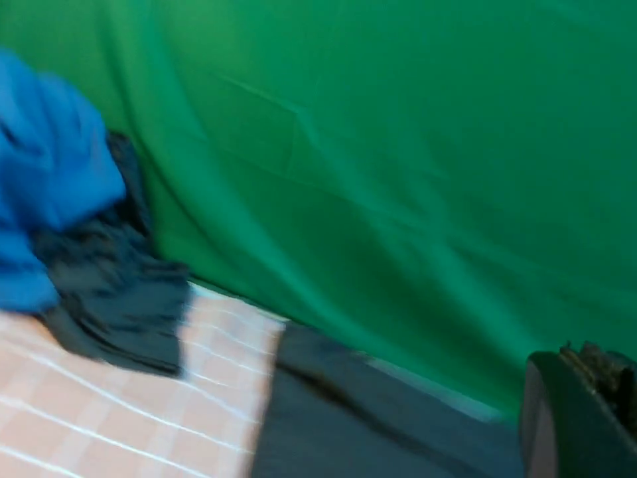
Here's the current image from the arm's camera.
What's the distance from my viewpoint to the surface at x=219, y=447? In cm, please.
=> 42
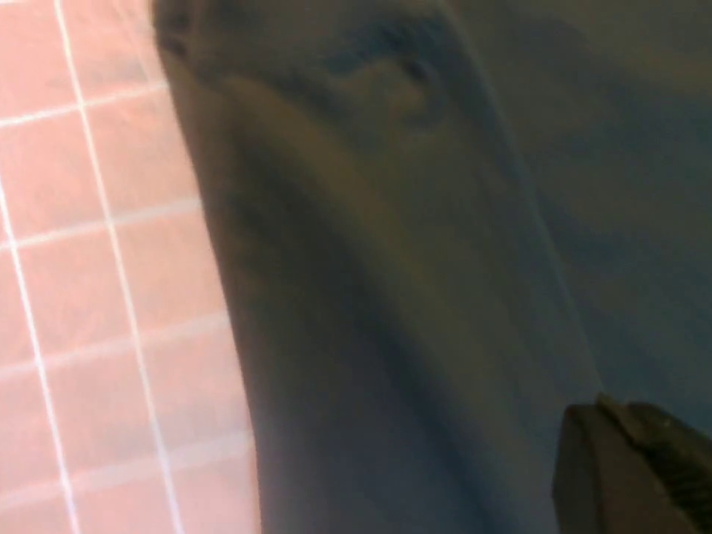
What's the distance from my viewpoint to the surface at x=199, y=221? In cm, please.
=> 28
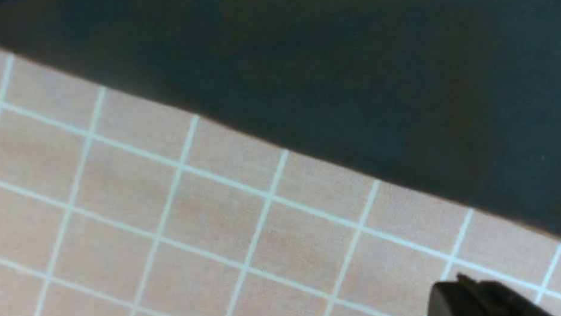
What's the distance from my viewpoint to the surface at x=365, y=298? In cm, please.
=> 27
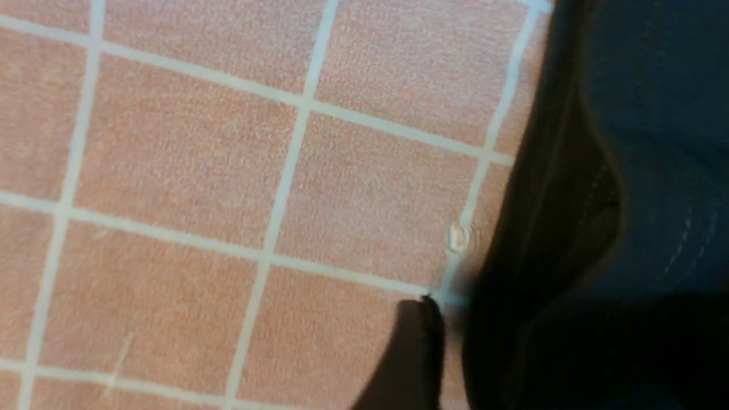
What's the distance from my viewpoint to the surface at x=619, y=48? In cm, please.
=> 13
